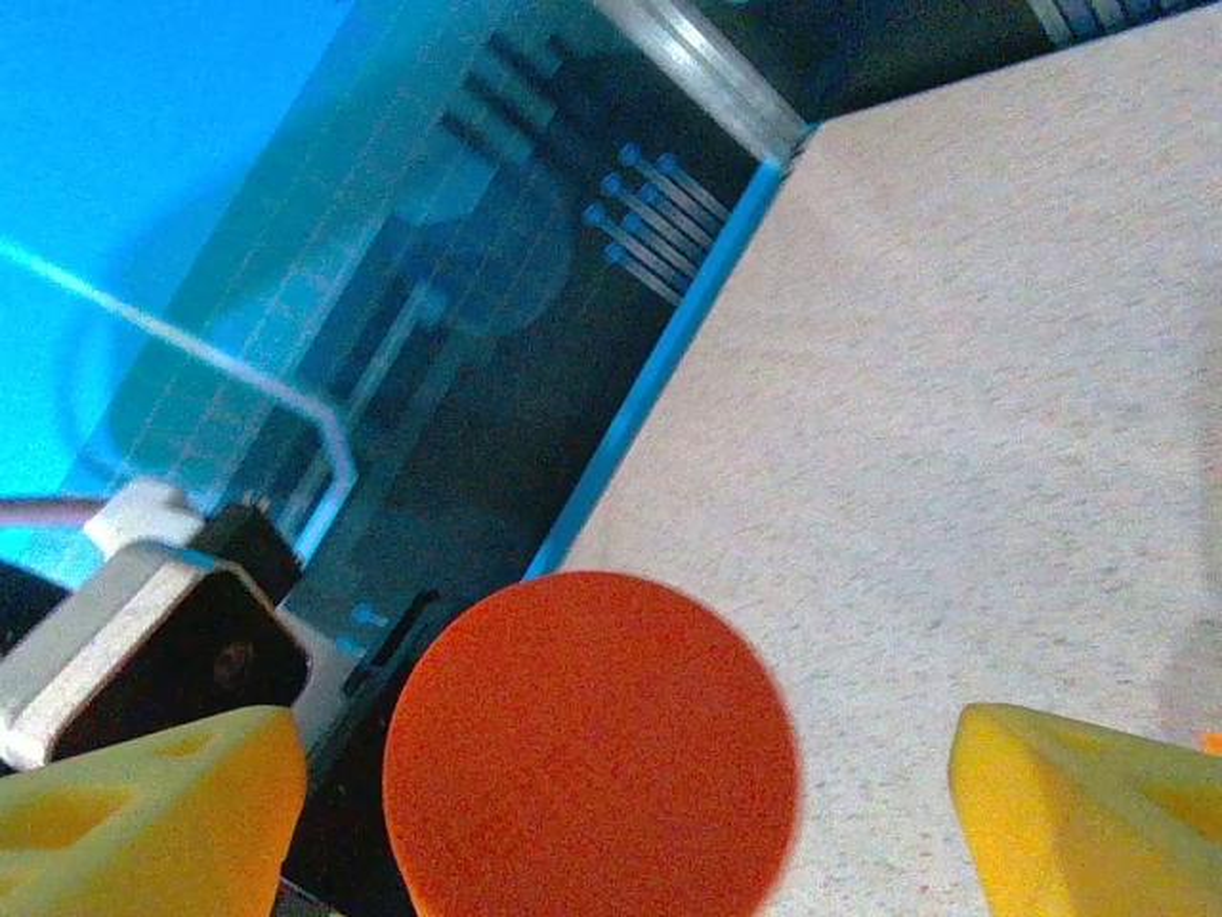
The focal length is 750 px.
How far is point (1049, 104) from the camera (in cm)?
51.0
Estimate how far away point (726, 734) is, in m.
0.092
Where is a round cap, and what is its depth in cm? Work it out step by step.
Location: (589, 746)
Endpoints: (386, 744), (795, 744)
Size in pixels = 795 - 386 = 409 px
Actual size ~ 5.0 cm
Distance from the camera = focal length * actual size / size in pixels = 750 * 5.0 / 409 = 9.2 cm
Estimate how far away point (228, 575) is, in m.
0.134
